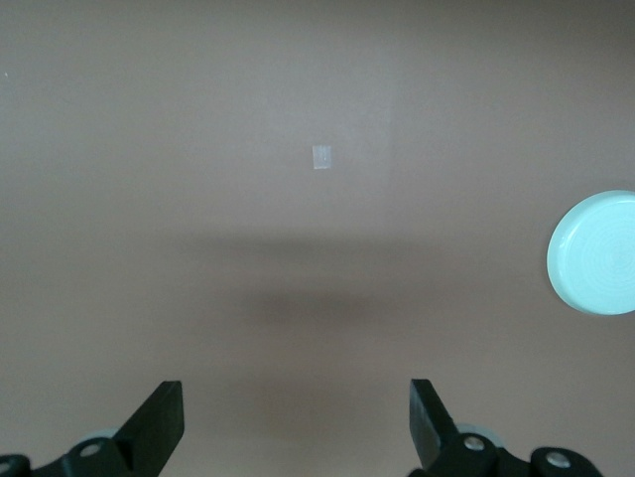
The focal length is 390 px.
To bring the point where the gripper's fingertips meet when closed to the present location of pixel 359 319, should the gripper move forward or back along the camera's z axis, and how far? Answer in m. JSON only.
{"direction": "forward", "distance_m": 0.390}

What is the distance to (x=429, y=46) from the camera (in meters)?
0.493

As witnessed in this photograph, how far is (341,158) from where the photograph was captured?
1.697 ft

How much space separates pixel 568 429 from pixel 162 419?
0.665m

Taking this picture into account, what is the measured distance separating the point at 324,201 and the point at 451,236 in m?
0.183

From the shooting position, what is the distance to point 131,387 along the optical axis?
22.52 inches

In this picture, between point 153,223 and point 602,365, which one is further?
point 602,365

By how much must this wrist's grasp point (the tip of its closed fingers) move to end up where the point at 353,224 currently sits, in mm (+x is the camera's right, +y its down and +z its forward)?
(56, -88, 367)

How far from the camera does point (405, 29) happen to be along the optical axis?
0.490m

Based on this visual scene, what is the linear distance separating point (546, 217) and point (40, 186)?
700mm

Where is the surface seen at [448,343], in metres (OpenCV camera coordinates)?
(0.188, 0.147, 0.561)

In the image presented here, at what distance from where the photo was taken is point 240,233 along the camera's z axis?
0.534 metres

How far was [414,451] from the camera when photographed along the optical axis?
1.924 feet

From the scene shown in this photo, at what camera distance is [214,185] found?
0.523m

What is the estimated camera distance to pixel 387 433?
584 mm

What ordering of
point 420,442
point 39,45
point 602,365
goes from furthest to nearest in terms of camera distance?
point 602,365
point 39,45
point 420,442

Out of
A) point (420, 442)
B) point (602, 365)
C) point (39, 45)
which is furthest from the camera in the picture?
point (602, 365)

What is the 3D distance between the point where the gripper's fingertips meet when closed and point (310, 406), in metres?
0.452

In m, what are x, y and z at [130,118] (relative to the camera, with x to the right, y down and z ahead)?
(-0.253, -0.165, 0.508)

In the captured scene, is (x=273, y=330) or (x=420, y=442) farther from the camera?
(x=273, y=330)

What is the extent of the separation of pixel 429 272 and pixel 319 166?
213mm

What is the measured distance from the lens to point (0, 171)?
1.705 feet

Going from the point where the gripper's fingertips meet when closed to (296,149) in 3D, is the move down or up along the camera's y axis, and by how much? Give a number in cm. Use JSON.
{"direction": "up", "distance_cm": 18.7}

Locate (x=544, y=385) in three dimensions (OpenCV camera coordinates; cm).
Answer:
(33.5, 21.3, 57.2)

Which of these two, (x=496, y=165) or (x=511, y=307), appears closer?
(x=496, y=165)

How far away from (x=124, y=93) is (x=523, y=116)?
1.736ft

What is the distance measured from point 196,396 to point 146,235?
9.86 inches
